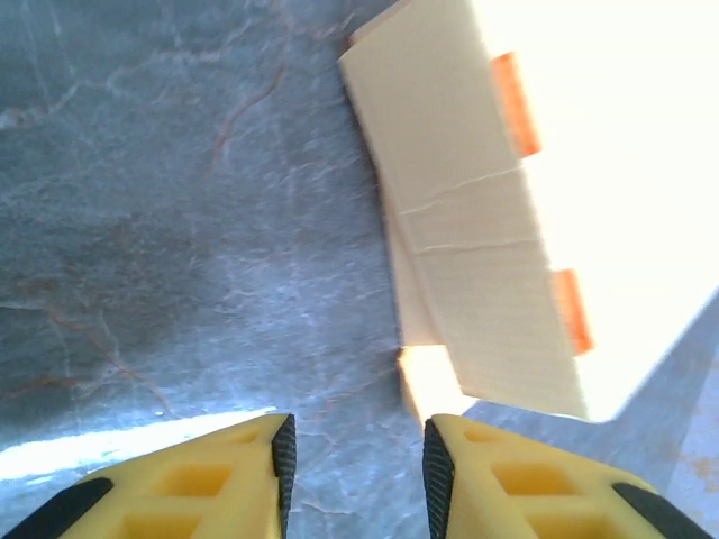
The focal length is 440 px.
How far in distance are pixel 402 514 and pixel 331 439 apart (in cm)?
6.9

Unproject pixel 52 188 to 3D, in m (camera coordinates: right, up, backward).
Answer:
(-0.057, 0.015, -0.082)

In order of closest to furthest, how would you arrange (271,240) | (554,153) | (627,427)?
(554,153) → (271,240) → (627,427)

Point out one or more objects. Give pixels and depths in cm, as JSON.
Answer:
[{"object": "box", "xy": [483, 247], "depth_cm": 10.4}]

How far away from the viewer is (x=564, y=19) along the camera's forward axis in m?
0.093

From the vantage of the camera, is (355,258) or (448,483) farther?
(355,258)

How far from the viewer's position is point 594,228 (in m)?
0.100

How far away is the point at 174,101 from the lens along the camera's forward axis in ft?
0.300

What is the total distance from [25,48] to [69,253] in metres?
0.036

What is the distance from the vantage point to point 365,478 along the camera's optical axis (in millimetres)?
165

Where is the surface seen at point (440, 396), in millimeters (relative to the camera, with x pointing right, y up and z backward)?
(33, -49, -169)

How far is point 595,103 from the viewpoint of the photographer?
10.0 centimetres

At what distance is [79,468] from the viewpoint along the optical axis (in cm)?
9.8

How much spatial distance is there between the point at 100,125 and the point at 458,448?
8.8 centimetres

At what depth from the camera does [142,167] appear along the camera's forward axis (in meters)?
0.091

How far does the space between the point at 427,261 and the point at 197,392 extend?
69 millimetres

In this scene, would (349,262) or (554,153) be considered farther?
(349,262)

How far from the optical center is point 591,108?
9.9 centimetres
